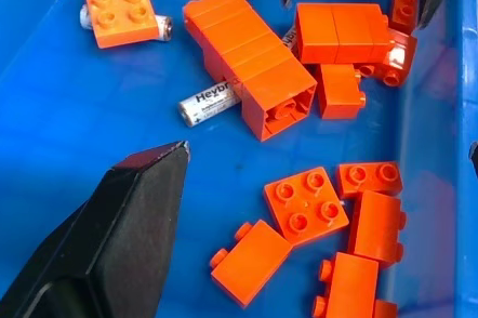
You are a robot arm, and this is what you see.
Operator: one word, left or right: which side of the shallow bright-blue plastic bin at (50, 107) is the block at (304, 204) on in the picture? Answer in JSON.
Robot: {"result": "right"}
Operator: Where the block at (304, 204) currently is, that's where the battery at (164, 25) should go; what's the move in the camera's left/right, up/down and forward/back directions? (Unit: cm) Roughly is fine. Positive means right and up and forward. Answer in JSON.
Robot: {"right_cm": 7, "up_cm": -9, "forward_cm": -3}
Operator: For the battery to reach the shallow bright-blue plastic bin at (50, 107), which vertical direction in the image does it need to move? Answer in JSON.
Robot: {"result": "down"}
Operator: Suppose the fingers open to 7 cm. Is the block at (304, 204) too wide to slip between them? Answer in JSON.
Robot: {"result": false}
